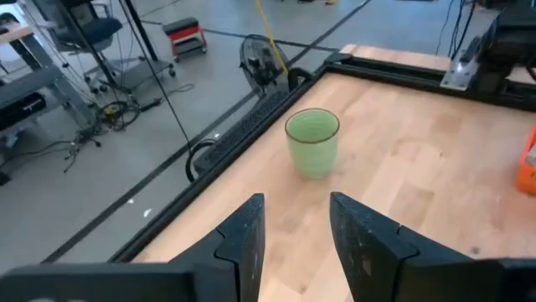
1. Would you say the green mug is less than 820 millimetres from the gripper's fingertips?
yep
